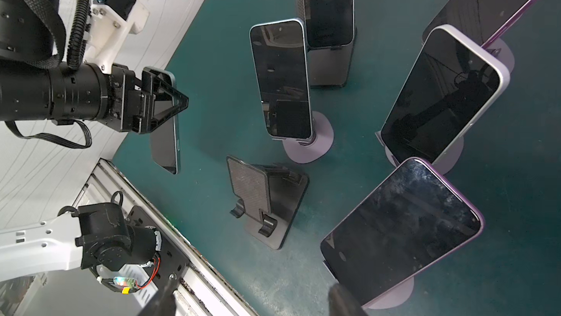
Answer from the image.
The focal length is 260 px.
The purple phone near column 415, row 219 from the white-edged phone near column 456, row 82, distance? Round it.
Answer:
11 cm.
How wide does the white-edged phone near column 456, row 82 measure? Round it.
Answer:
7 cm.
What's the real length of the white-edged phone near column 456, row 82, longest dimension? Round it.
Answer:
14 cm.
